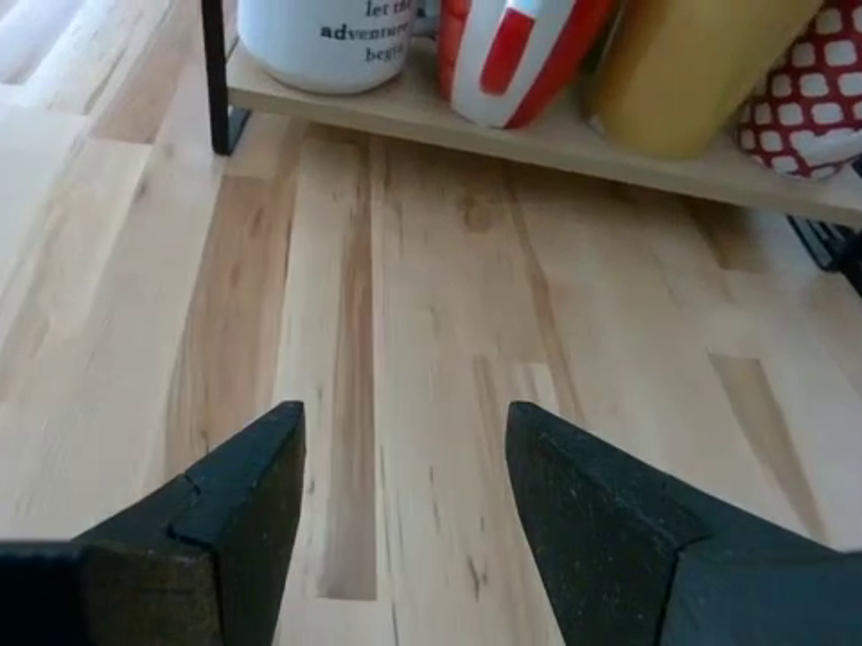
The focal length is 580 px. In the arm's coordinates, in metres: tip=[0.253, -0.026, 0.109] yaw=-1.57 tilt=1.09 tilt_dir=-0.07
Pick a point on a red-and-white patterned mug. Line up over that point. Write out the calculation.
Red-and-white patterned mug: at (843, 99)
Going straight down, the gripper lands at: (339, 621)
Offset right in the image ≈ 0.254 m
Offset up in the image ≈ 0.242 m
Image right, in the arm's axes = (cos(yaw), sin(yaw)) = (cos(-1.57), sin(-1.57)) = (0.001, -1.000)
Image up, in the arm's axes = (-sin(yaw), cos(yaw)) = (1.000, 0.001)
Move = offset right × image right + offset up × image up = 0.254 × (0.001, -1.000) + 0.242 × (1.000, 0.001) = (0.242, -0.254) m
Goal = tip + move = (0.253, -0.026) + (0.242, -0.254) = (0.495, -0.280) m
Length of the move = √(0.242² + (-0.254)²) = 0.351 m
Lined up before moving (within 0.02 m)? 0.351 ≥ 0.02, so no
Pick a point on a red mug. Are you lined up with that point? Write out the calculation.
Red mug: at (514, 43)
Going straight down, the gripper lands at: (339, 621)
Offset right in the image ≈ 0.059 m
Offset up in the image ≈ 0.209 m
Image right, in the arm's axes = (cos(yaw), sin(yaw)) = (cos(-1.57), sin(-1.57)) = (0.001, -1.000)
Image up, in the arm's axes = (-sin(yaw), cos(yaw)) = (1.000, 0.001)
Move = offset right × image right + offset up × image up = 0.059 × (0.001, -1.000) + 0.209 × (1.000, 0.001) = (0.209, -0.059) m
Goal = tip + move = (0.253, -0.026) + (0.209, -0.059) = (0.462, -0.085) m
Length of the move = √(0.209² + (-0.059)²) = 0.217 m
Lined up (within 0.02 m)? 0.217 ≥ 0.02, so no
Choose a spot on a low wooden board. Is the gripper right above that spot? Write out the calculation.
Low wooden board: at (403, 110)
Going straight down, the gripper lands at: (339, 621)
Offset right in the image ≈ 0.023 m
Offset up in the image ≈ 0.257 m
Image right, in the arm's axes = (cos(yaw), sin(yaw)) = (cos(-1.57), sin(-1.57)) = (0.001, -1.000)
Image up, in the arm's axes = (-sin(yaw), cos(yaw)) = (1.000, 0.001)
Move = offset right × image right + offset up × image up = 0.023 × (0.001, -1.000) + 0.257 × (1.000, 0.001) = (0.257, -0.023) m
Goal = tip + move = (0.253, -0.026) + (0.257, -0.023) = (0.510, -0.049) m
Length of the move = √(0.257² + (-0.023)²) = 0.258 m
Lined up (within 0.02 m)? 0.258 ≥ 0.02, so no
